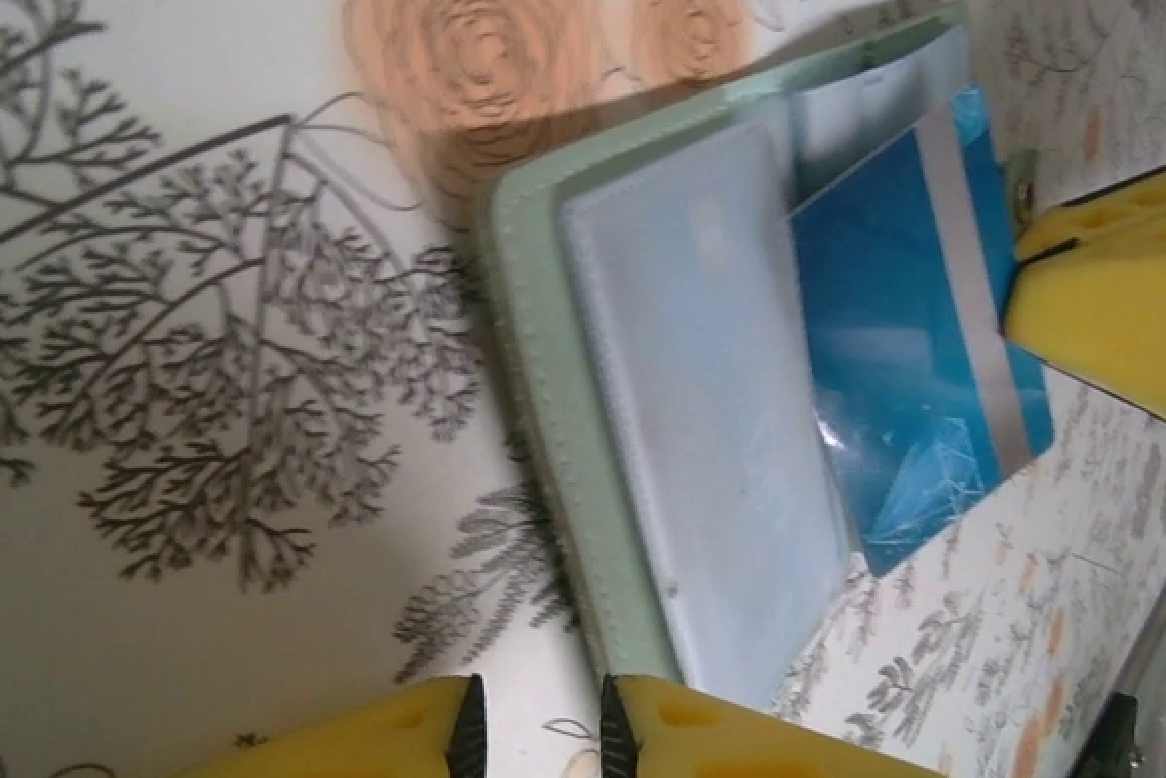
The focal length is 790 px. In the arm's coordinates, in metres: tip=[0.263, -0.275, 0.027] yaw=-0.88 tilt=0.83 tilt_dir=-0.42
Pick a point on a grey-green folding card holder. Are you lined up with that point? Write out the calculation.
Grey-green folding card holder: pixel (543, 326)
Spot straight below the gripper: (473, 676)
Error right in the picture ~ 0.009 m
Error up in the picture ~ 0.046 m
Picture right, in the arm's axes = (cos(yaw), sin(yaw)) = (cos(-0.88), sin(-0.88)) = (0.637, -0.771)
Picture up, in the arm's axes = (-sin(yaw), cos(yaw)) = (0.771, 0.637)
Move = error right * picture right + error up * picture up = 0.009 * (0.637, -0.771) + 0.046 * (0.771, 0.637) = (0.041, 0.022) m
Goal = tip + move = (0.263, -0.275) + (0.041, 0.022) = (0.304, -0.253) m
Length of the move = sqrt(0.041**2 + 0.022**2) = 0.047 m
Lined up (within 0.02 m)? 0.047 >= 0.02, so no
